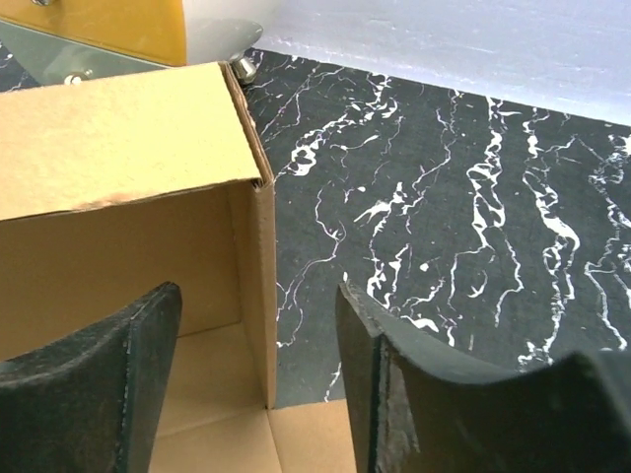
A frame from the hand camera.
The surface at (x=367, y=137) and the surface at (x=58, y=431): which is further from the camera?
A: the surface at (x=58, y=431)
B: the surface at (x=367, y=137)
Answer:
B
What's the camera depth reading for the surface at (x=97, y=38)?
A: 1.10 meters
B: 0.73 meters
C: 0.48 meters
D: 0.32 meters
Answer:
D
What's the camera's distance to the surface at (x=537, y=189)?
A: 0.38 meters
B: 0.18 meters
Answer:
A
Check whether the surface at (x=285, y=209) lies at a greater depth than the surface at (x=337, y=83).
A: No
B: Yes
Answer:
A
